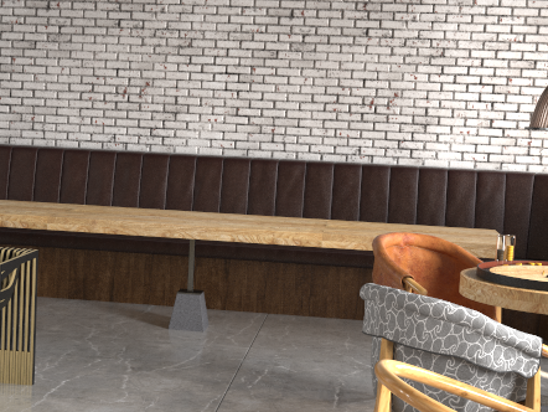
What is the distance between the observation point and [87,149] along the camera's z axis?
29.2 ft

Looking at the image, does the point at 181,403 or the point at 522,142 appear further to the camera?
the point at 522,142

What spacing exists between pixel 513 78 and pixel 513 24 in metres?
0.43

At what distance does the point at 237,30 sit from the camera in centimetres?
913

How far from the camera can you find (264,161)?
344 inches

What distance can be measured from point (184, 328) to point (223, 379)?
4.44 feet

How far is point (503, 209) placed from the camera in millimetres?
8541

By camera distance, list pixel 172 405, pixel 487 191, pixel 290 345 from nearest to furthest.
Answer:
pixel 172 405
pixel 290 345
pixel 487 191

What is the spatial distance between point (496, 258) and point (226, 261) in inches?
129

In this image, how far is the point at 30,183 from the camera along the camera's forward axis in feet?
29.0

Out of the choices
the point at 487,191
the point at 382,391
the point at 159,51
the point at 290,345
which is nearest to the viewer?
the point at 382,391

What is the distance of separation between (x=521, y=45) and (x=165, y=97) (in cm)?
292

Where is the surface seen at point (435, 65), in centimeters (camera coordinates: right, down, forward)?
(130, -114, 902)

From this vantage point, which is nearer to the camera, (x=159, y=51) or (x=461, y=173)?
(x=461, y=173)

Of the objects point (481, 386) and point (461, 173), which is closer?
point (481, 386)

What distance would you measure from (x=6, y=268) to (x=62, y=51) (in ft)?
14.4

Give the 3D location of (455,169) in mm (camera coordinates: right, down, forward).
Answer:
(1403, -282, 8640)

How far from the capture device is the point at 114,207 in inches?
315

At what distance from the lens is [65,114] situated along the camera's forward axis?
30.5 ft

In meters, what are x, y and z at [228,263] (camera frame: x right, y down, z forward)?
(-0.34, 0.44, 8.28)

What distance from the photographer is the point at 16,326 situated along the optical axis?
225 inches

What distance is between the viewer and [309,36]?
908 centimetres

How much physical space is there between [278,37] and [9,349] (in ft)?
13.9
